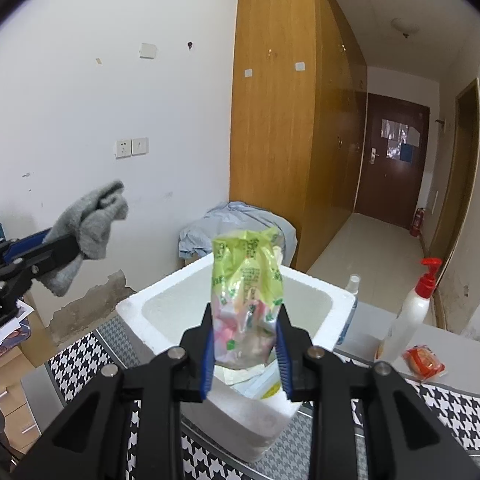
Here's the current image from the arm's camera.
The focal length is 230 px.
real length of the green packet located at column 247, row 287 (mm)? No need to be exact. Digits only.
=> 71
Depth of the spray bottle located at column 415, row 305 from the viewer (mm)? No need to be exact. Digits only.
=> 227
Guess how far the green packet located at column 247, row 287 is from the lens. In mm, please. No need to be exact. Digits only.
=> 107
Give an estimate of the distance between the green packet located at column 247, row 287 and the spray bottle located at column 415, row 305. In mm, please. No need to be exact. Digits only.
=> 257
